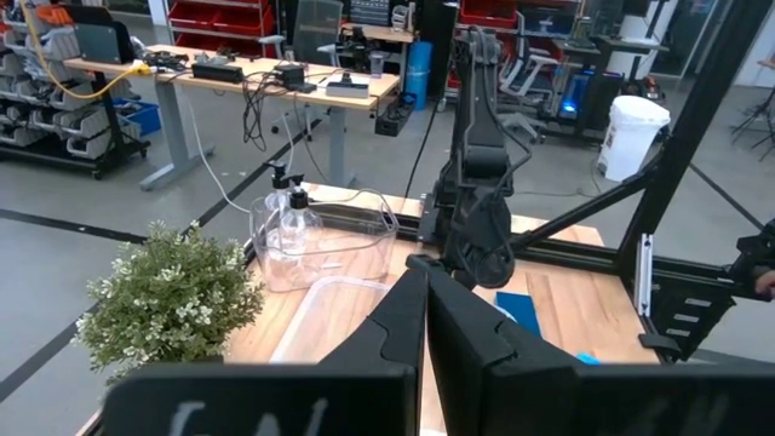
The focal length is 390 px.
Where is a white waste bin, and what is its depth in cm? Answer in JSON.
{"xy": [638, 115], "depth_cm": 293.7}
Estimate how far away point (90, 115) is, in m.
2.511
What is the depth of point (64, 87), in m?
2.289
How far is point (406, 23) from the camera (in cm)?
374.5
